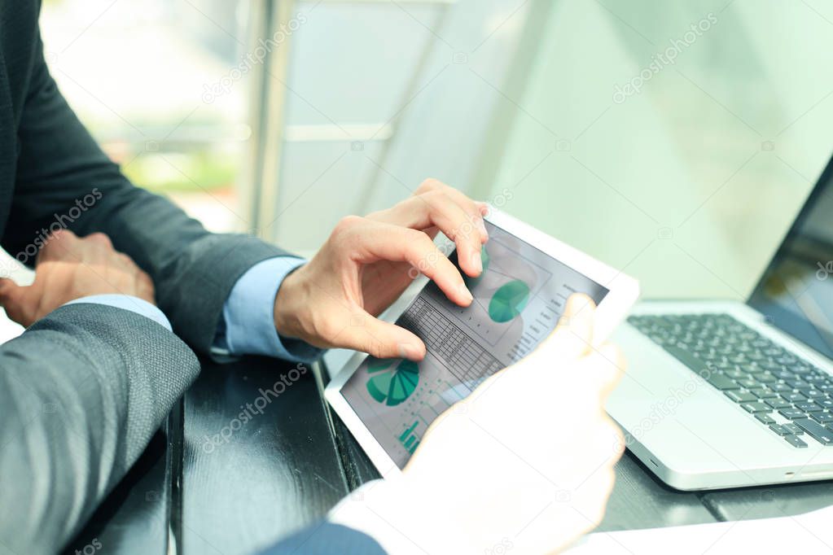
the light blue shirt cuff at column 128, row 306 distance to camera ... 63.9 centimetres
camera range to the white tablet at column 470, row 335 ... 59.9 centimetres
